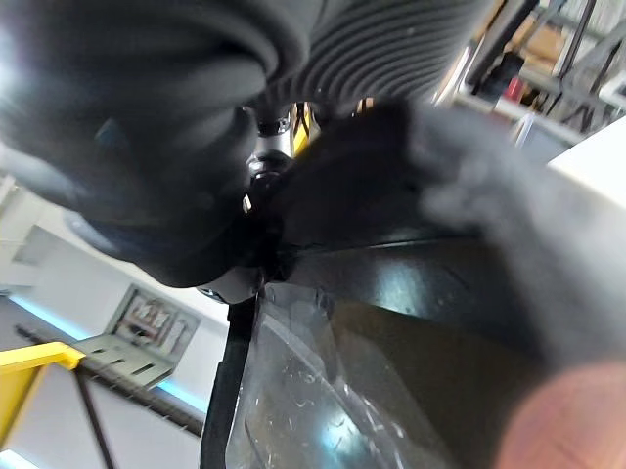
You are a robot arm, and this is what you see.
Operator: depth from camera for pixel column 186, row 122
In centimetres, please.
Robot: I'd estimate 5.1 centimetres.
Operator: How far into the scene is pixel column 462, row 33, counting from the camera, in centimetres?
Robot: Depth: 6.3 centimetres.
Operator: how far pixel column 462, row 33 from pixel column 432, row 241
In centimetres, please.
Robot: The distance is about 4.6 centimetres.
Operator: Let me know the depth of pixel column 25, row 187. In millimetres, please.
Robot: About 62 millimetres from the camera.
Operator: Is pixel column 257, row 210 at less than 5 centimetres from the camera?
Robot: no
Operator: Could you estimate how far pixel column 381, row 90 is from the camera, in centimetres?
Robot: Depth: 7.3 centimetres.
